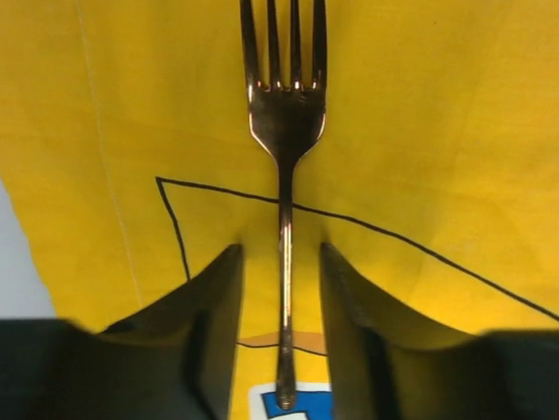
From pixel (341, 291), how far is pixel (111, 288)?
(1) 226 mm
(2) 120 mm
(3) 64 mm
2
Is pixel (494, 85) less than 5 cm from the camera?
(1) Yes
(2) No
2
